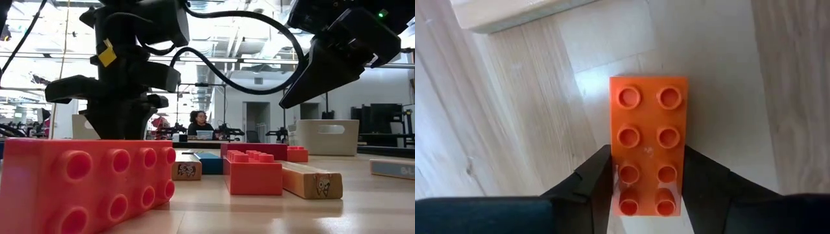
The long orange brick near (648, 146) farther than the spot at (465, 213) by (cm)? about 5.3 cm
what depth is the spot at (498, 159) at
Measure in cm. about 11.7 cm
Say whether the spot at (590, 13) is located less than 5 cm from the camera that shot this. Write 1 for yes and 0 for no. 0
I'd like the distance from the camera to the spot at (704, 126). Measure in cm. about 10.5 cm
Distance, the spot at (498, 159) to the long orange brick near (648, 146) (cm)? about 8.7 cm
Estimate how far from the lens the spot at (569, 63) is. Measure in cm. about 10.2 cm
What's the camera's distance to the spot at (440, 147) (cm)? about 11.8 cm
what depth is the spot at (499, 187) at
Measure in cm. about 12.2 cm
